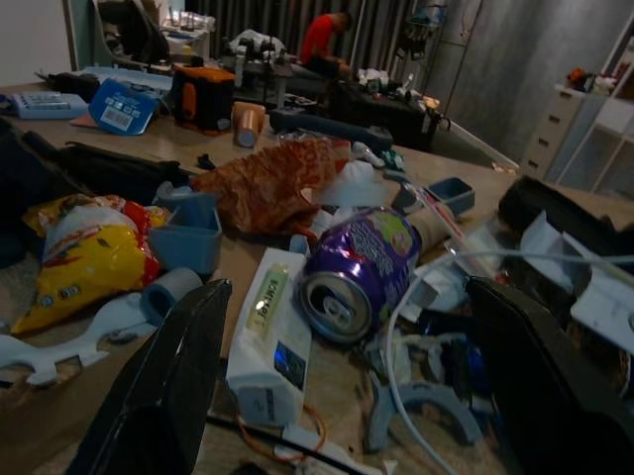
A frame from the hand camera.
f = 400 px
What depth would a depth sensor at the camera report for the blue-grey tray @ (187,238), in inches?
about 11.2 in
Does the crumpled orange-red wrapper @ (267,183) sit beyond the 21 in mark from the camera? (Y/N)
N
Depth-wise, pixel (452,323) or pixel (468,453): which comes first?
pixel (468,453)
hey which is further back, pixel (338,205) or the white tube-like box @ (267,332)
pixel (338,205)
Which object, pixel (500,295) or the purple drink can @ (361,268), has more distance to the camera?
the purple drink can @ (361,268)
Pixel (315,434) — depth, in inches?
about 8.2 in
